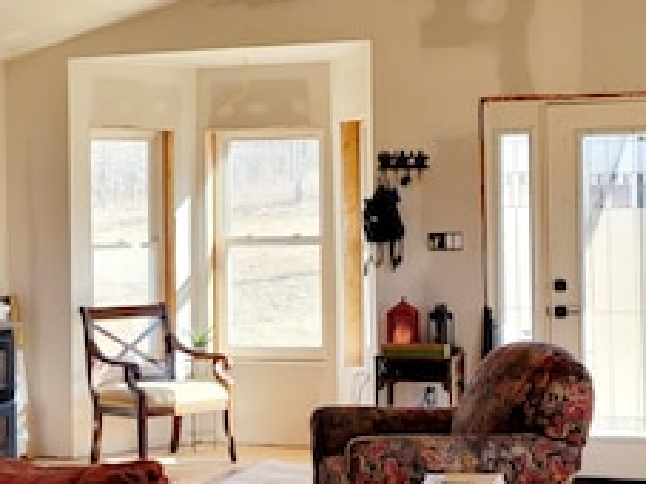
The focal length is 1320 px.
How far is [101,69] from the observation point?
7845 millimetres

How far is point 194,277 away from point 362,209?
141cm

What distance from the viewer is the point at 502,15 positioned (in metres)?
6.90

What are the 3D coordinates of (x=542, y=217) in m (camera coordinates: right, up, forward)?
(1.13, 0.12, 6.88)

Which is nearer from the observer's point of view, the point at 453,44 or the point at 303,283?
the point at 453,44

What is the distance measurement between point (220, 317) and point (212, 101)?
1379mm

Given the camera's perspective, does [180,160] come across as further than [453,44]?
Yes

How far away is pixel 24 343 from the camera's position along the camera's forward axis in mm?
7759

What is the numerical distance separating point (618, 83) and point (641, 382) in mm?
1522

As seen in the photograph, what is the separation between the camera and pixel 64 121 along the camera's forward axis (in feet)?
25.2

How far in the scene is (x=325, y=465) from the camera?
206 inches

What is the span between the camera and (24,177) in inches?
306

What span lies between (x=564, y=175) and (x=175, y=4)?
7.80 ft

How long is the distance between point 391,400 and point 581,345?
106 centimetres

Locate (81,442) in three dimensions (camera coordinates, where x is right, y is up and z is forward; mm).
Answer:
(-1425, -1181, 7741)

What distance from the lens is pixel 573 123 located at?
6811 mm

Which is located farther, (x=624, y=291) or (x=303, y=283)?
(x=303, y=283)

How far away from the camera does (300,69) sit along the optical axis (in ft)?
26.7

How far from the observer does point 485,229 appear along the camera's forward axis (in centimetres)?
698

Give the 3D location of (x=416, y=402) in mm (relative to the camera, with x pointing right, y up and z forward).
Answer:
(514, -881, 7261)

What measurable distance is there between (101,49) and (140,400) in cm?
203
